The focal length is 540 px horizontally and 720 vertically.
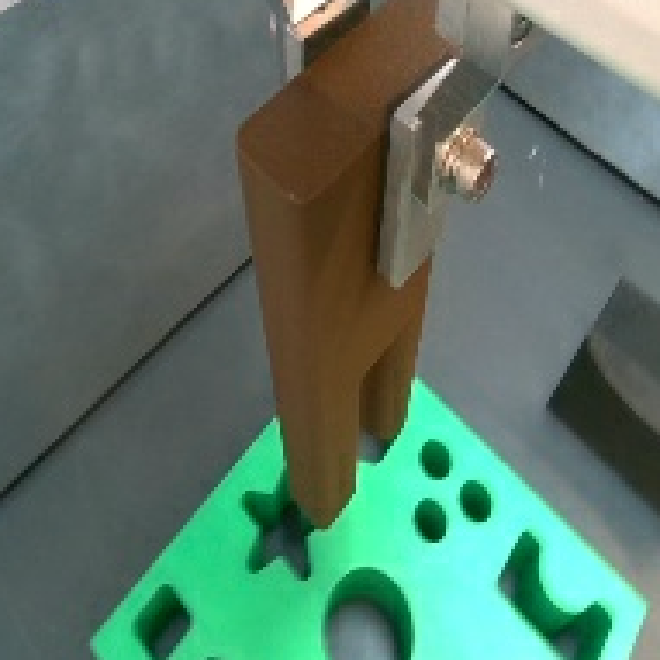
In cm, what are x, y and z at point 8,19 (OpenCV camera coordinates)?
(-22.2, -16.1, 36.7)

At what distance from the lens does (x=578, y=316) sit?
476 millimetres

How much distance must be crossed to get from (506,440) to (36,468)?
354 millimetres

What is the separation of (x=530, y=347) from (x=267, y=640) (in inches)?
11.16

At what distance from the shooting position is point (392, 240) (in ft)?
0.437

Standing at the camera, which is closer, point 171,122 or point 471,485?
point 471,485

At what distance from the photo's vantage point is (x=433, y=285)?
48.6 centimetres

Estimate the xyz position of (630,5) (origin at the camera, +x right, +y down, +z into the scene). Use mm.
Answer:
(36, -29, 64)

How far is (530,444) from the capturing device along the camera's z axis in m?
0.420

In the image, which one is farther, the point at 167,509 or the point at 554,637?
the point at 167,509

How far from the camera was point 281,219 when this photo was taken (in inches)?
4.67

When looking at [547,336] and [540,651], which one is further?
[547,336]

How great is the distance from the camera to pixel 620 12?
0.065 metres

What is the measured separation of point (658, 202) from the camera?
0.541m

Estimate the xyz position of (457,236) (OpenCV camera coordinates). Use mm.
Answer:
(121, -66, 511)

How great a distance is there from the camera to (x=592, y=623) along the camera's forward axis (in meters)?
0.334

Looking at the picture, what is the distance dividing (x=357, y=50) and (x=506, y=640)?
27.5cm

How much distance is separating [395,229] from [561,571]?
267 millimetres

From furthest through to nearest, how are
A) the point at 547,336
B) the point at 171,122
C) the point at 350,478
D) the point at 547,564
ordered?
the point at 547,336 > the point at 171,122 > the point at 547,564 > the point at 350,478

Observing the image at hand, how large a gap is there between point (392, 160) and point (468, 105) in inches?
0.74

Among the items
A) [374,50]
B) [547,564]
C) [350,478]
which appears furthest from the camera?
[547,564]

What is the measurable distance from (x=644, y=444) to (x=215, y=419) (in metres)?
0.312

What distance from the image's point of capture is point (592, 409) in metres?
0.400
